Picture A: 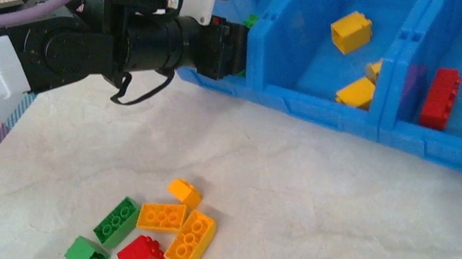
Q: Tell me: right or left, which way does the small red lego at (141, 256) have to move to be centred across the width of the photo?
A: Right.
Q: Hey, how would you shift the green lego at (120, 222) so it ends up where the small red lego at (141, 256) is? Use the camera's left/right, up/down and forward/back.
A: Right 0.039 m, then down 0.029 m, then back 0.052 m.
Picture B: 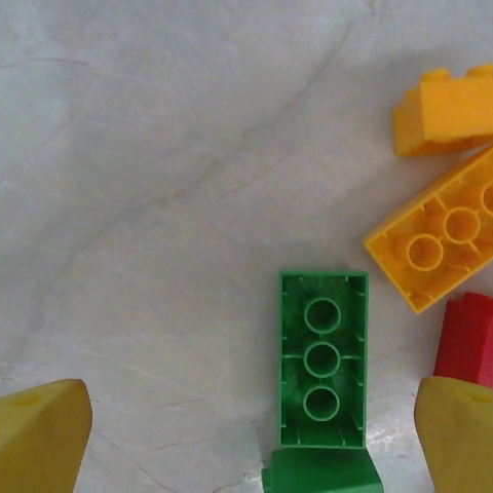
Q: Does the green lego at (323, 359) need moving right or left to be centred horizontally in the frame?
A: Left.
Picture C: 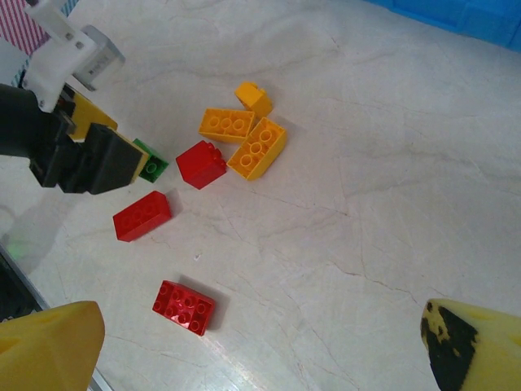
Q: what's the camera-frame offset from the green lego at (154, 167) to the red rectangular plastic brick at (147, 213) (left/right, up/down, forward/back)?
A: Left 0.000 m, then down 0.054 m, then back 0.025 m.
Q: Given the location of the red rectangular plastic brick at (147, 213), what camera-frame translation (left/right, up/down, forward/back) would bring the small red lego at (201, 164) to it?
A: Left 0.063 m, then down 0.052 m, then forward 0.020 m.
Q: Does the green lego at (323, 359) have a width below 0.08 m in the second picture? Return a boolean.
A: True
